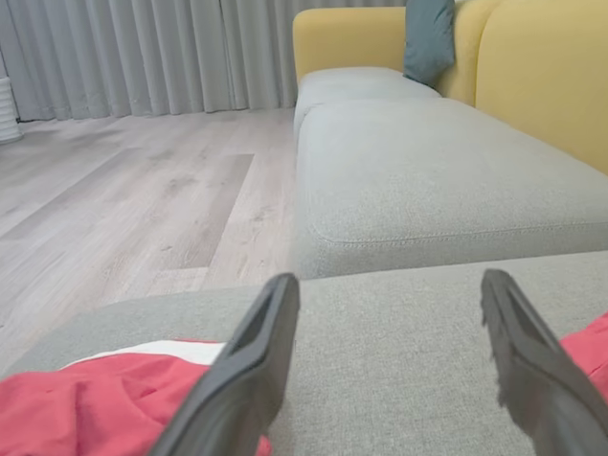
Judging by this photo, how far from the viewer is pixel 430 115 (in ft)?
3.917

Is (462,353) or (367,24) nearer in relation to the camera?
(462,353)

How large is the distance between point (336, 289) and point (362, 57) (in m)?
2.574

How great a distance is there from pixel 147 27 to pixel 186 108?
0.608 m

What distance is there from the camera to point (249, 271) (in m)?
1.303

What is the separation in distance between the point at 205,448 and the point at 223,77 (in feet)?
12.832

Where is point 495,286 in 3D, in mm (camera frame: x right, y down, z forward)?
(40, 12, 92)

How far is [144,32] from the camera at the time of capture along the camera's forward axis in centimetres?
363.9

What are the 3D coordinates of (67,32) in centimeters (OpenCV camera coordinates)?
(-165.8, -139.1, 365.9)

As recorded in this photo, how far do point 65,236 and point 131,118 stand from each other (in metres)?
2.308

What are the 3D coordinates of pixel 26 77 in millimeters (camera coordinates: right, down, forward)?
(-1992, -1093, 3771)

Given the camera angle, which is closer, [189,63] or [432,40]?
[432,40]

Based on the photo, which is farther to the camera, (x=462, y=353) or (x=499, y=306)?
(x=462, y=353)

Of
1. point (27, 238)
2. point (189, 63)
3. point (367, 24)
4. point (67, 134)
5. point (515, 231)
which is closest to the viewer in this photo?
point (515, 231)

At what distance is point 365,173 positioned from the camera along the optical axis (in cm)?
79.4

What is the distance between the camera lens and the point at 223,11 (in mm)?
3584

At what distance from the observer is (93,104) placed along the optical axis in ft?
12.634

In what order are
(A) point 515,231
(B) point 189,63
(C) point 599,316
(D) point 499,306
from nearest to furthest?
(D) point 499,306, (C) point 599,316, (A) point 515,231, (B) point 189,63

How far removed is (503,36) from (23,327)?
57.28 inches

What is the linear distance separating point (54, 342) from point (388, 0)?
370.2cm

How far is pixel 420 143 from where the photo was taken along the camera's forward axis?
3.016 ft

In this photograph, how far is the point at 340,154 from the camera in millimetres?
940

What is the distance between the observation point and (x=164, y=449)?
67 mm
